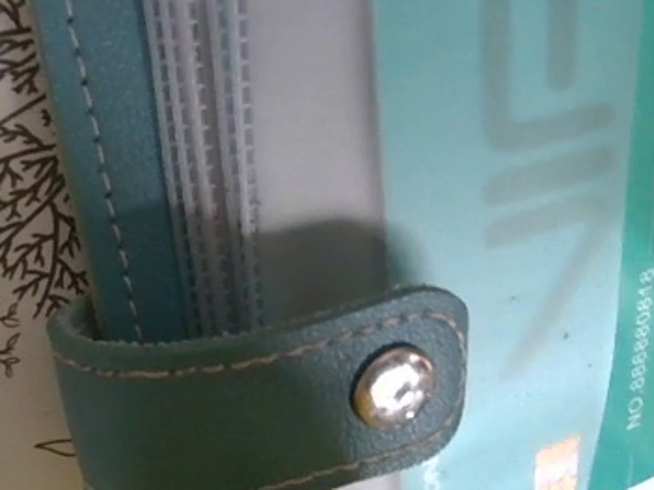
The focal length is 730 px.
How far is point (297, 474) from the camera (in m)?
0.08
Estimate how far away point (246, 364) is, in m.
0.07
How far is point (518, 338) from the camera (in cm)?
9.8
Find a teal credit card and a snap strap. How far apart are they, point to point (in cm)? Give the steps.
Teal credit card: at (554, 66), depth ≈ 8.6 cm
Snap strap: at (218, 427), depth ≈ 7.3 cm
Difference across the image ≈ 5.6 cm
Depth difference = 8.6 - 7.3 = 1.3 cm
Distance = sqrt(difference across the image^2 + depth difference^2) = sqrt(5.6^2 + 1.3^2) = 5.7 cm
